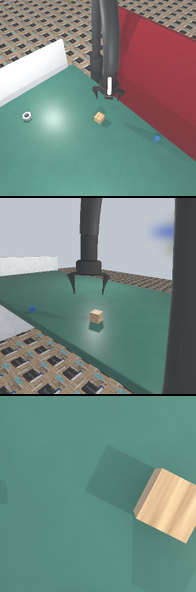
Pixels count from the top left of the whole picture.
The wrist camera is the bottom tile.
Query: Can you estimate how far the cube located at [171, 504] is from the spot at pixel [126, 572]?
Result: Somewhere around 7.5 cm.
Query: Of the spot at pixel [9, 418] and the cube located at [171, 504], is the latter farther from the camera? Return a boolean.
Result: False
Query: how far is it the spot at pixel [9, 418] to the spot at pixel [22, 577]
Result: It's about 12.5 cm.
Query: How far into the scene is the spot at pixel [22, 577], counting from the camera?
Result: I'd estimate 24.1 cm.
Query: The spot at pixel [126, 572] is how far from the camera?
Result: It's about 23.5 cm away.
Query: How far back from the lens is the spot at pixel [130, 509]?
Result: 23.1 cm or so.
